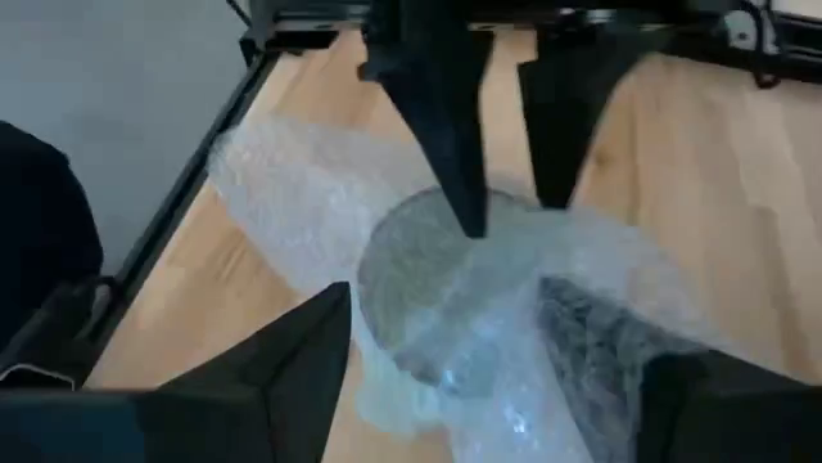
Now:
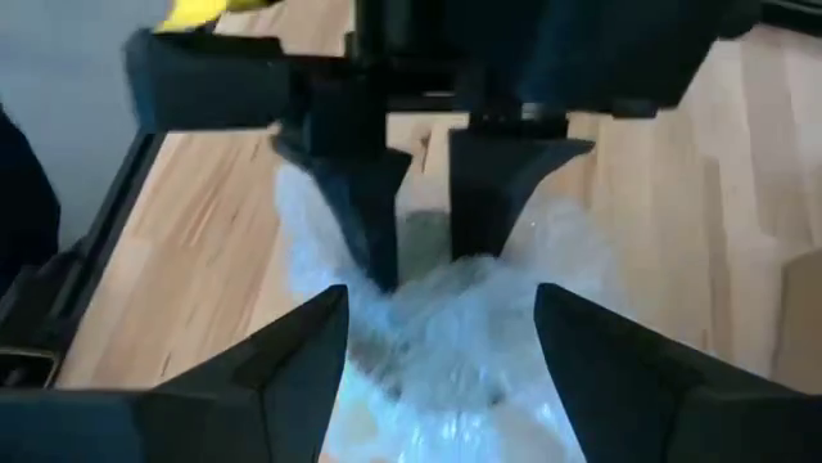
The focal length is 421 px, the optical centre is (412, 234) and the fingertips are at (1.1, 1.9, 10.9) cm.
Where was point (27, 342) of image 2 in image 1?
[49, 363]
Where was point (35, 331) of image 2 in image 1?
[58, 352]
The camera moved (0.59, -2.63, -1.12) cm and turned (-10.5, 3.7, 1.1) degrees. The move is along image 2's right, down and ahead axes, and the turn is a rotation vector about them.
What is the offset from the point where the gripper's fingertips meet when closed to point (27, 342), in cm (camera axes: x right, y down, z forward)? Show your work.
Match in image 1: (49, 363)
Lens distortion: small
Corrected for the turn = (49, 363) rotated by (10.5, -3.7, -1.1) degrees = (17, 294)
Parallax in y = 294 − 342 = -48 px
Pixels from centre = 294 − 234 = 60 px
Depth = (focal length × move down − pixels from centre × move ahead) / parallax = (421 × (-2.63) − 60 × (-1.12)) / (-48) = (-1107.23 − (-67.2)) / (-48) = -1040.03 / (-48) = 21.7 cm
Right of the camera ≈ -20.1 cm
Down from the camera ≈ 5.7 cm
Offset = (right, down, depth) − fingertips = (-20.1, 5.7, 21.7) − (1.1, 1.9, 10.9) = (-21.2, 3.8, 10.8) cm
Is that point where the fingertips would close? no
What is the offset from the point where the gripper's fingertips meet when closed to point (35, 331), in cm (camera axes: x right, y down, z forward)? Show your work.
Match in image 1: (58, 352)
Lens distortion: small
Corrected for the turn = (58, 352) rotated by (10.5, -3.7, -1.1) degrees = (25, 283)
Parallax in y = 283 − 331 = -48 px
Pixels from centre = 283 − 234 = 49 px
Depth = (focal length × move down − pixels from centre × move ahead) / parallax = (421 × (-2.63) − 49 × (-1.12)) / (-48) = (-1107.23 − (-54.88)) / (-48) = -1052.35 / (-48) = 21.9 cm
Right of the camera ≈ -19.9 cm
Down from the camera ≈ 5.2 cm
Offset = (right, down, depth) − fingertips = (-19.9, 5.2, 21.9) − (1.1, 1.9, 10.9) = (-21.0, 3.3, 11.0) cm
Is that point where the fingertips would close? no
